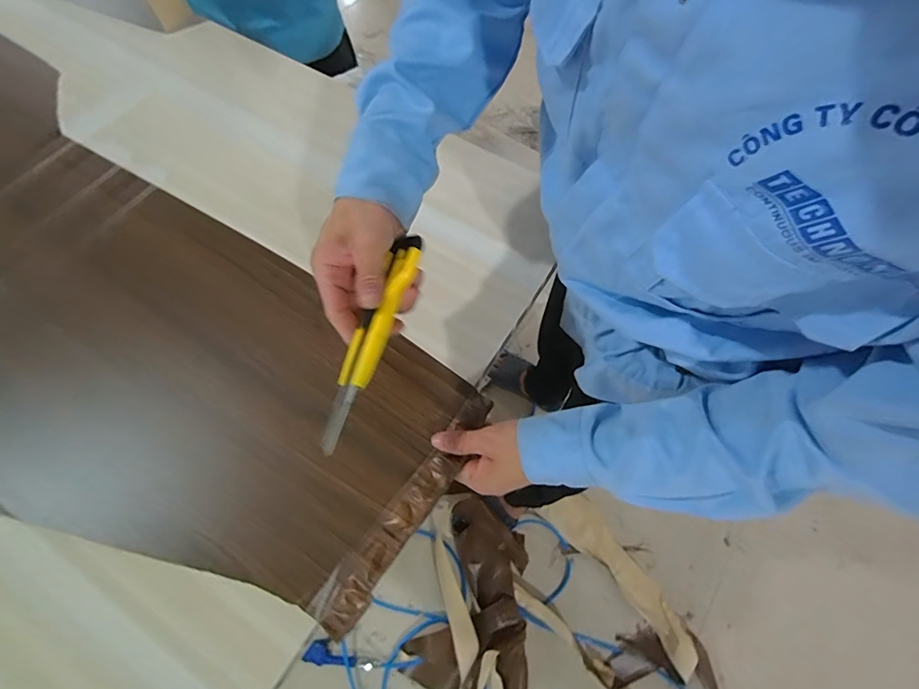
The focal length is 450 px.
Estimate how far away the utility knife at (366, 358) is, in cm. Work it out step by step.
Edge pixels: (416, 235), (321, 450)
True size across the line of sight ≈ 19.2 cm
Size in the image = √((416 − 321)² + (450 − 235)²) = 235 px
Distance from the camera = focal length × true size ÷ size in the image = 450 × 19.2 ÷ 235 = 36.8 cm
